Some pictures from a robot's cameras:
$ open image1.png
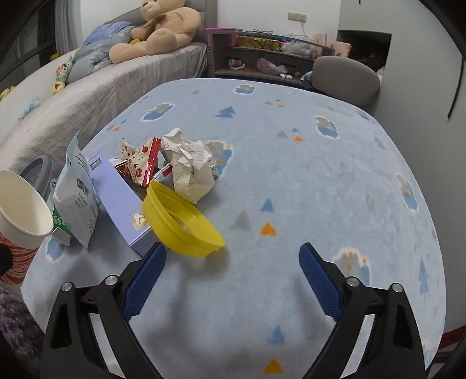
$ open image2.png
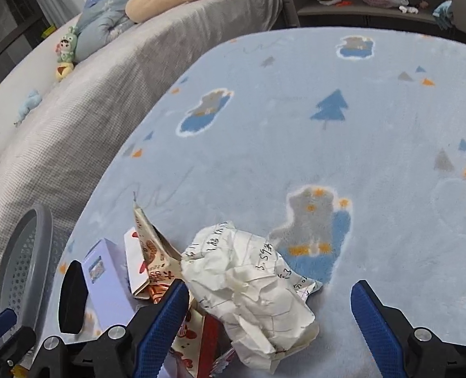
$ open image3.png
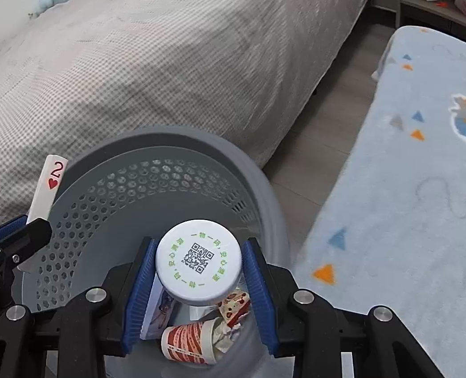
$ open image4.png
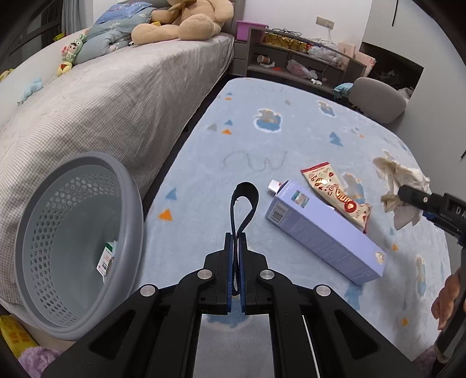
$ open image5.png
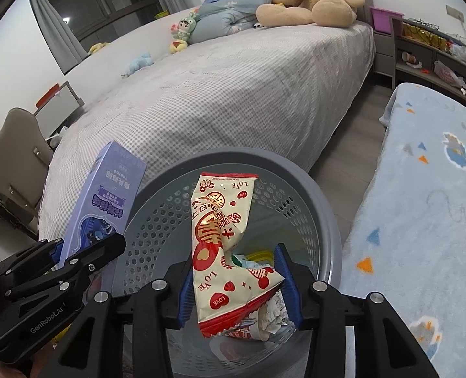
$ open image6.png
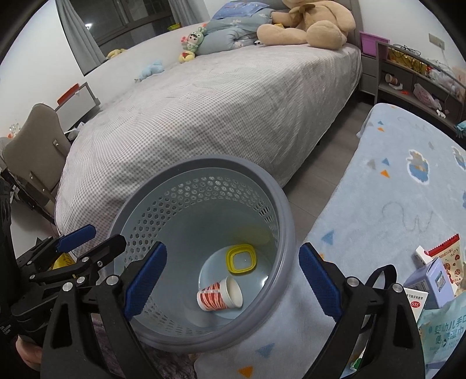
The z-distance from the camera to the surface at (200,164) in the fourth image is 24.1 cm.
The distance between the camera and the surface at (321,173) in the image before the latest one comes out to 71.6 cm.
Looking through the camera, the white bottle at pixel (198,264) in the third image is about 11.6 cm away.
